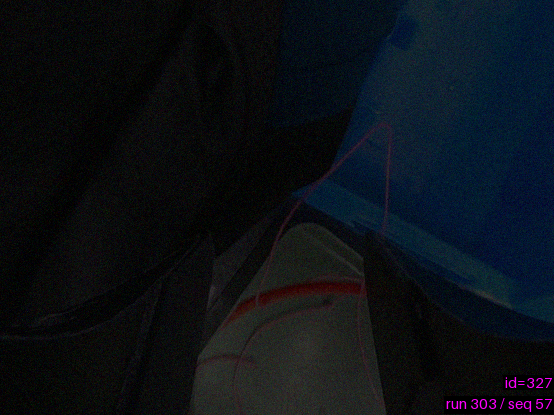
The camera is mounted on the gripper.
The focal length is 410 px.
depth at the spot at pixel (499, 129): 262 mm
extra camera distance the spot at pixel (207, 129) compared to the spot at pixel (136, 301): 24 mm
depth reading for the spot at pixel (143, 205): 114 mm
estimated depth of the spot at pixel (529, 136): 260 mm
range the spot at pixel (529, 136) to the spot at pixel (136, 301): 272 mm
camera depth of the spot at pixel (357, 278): 255 mm
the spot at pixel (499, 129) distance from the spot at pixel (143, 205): 243 mm
